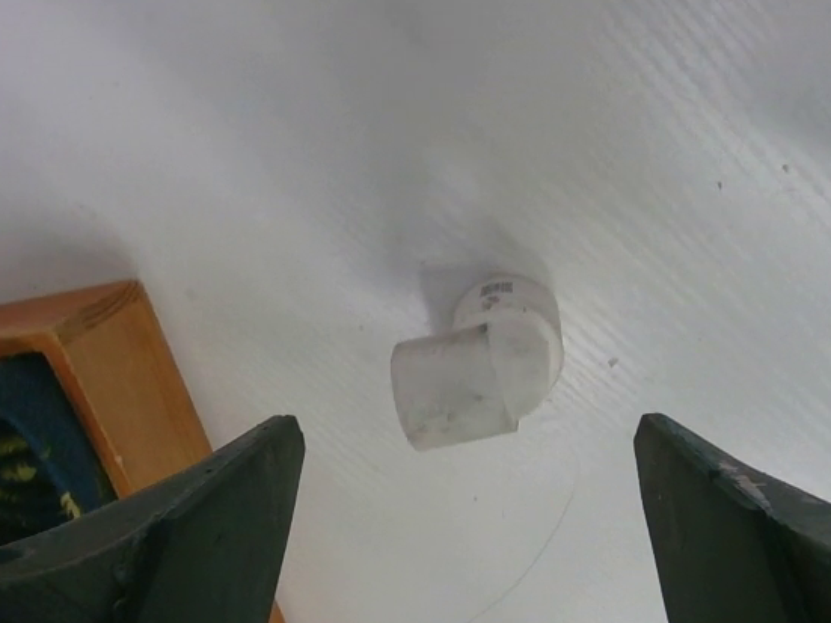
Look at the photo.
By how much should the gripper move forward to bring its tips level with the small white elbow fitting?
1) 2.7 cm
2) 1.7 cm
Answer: 1)
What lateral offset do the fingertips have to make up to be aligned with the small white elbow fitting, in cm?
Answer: 0.1 cm right
